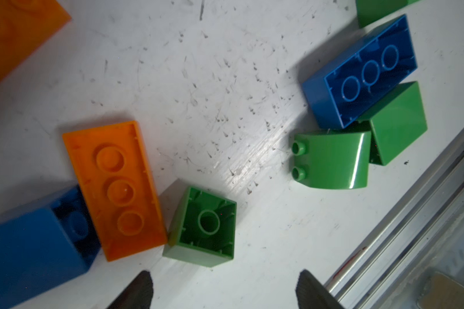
Which way should the wrist camera pan, left or right, to push the orange lego seen at x=114, y=191 out of the image soonest?
=> right
If the green lego seen at x=202, y=227 and the orange lego seen at x=114, y=191 exchange spots in this image, where does the green lego seen at x=202, y=227 sit relative to the orange lego seen at x=114, y=191, left or right?
=> left
